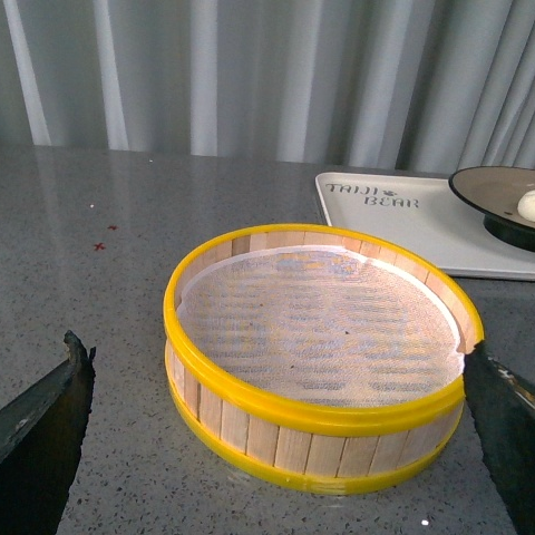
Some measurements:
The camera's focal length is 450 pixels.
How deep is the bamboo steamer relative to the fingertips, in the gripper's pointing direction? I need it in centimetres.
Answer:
8.1
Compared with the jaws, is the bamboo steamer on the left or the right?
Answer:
right
